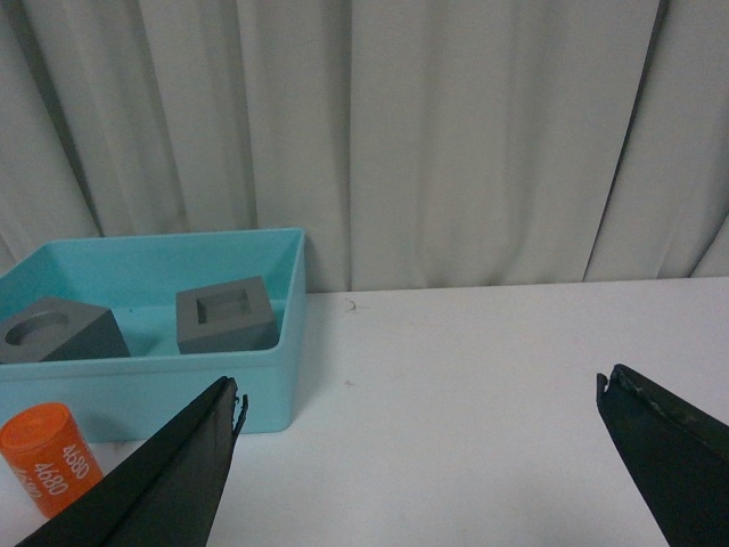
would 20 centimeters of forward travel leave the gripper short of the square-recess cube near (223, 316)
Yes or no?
Yes

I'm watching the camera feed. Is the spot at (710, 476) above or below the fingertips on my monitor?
Below

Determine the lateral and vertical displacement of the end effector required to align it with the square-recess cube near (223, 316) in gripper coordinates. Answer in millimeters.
Left: 151 millimeters, down: 188 millimeters

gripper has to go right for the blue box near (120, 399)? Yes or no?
No

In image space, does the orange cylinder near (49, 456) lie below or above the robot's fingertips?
Below

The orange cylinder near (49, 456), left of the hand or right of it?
Left

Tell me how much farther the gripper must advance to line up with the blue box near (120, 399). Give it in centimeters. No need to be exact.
Roughly 20 centimeters

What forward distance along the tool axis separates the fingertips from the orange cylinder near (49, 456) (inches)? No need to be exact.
Roughly 5 inches

